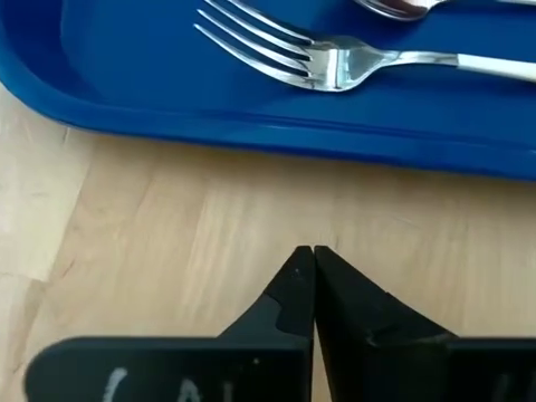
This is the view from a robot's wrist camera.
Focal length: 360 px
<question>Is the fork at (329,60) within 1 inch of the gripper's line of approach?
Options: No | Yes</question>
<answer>No</answer>
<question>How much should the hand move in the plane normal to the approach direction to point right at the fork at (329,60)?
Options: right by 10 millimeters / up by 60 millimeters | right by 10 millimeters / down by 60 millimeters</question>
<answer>right by 10 millimeters / up by 60 millimeters</answer>
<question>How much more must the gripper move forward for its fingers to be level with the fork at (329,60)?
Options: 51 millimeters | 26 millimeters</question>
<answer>51 millimeters</answer>
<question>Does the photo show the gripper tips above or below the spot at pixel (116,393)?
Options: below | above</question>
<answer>above</answer>
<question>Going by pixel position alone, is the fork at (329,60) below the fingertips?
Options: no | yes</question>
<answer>no</answer>
